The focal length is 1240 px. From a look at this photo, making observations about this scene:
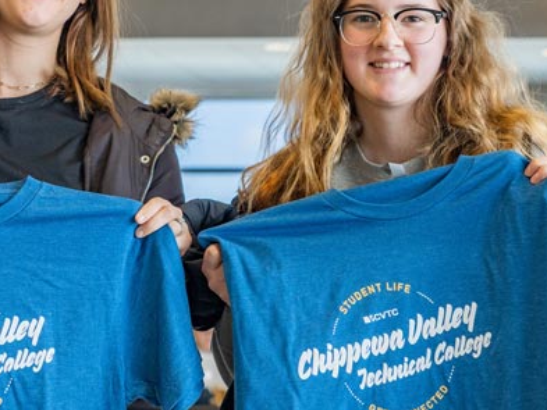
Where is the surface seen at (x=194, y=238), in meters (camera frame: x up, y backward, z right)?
(-0.06, -2.06, -0.13)

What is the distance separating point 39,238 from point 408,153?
65 centimetres

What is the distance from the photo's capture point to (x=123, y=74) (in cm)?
992

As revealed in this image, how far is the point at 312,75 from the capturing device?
222cm

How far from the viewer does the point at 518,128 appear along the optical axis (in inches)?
83.1

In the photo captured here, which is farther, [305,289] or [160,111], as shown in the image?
[160,111]

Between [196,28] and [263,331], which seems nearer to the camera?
[263,331]

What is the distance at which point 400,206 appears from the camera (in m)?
1.94

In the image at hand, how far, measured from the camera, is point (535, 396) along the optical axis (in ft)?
6.10

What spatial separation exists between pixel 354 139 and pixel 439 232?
349 millimetres

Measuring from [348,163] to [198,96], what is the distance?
1.20 ft

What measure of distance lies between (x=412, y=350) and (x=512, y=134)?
437mm

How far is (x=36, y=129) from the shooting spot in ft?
7.15

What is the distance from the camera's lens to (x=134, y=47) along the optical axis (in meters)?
8.75

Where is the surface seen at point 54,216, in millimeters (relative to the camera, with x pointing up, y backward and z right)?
(-18, -1970, -346)

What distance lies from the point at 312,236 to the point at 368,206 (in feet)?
0.33

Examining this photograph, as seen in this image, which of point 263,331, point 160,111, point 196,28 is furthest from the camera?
point 196,28

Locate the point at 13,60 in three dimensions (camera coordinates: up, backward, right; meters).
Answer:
(0.26, -2.20, -0.46)

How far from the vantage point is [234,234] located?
1968mm

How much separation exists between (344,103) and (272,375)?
0.54 metres

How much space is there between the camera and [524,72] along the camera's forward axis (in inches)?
365

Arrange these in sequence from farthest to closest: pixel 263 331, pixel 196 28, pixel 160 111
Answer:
pixel 196 28 > pixel 160 111 > pixel 263 331
